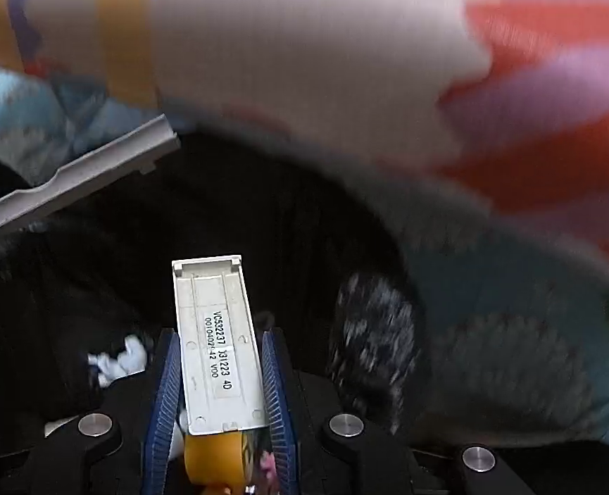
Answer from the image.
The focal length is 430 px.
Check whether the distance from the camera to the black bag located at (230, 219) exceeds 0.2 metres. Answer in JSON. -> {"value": true}
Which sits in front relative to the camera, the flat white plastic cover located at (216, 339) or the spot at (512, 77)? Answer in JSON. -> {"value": "spot at (512, 77)"}
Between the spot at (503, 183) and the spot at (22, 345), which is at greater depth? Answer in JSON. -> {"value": "spot at (22, 345)"}
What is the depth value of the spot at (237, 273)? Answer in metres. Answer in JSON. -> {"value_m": 0.146}
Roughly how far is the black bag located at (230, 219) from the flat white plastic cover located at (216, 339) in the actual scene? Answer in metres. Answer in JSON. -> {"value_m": 0.140}
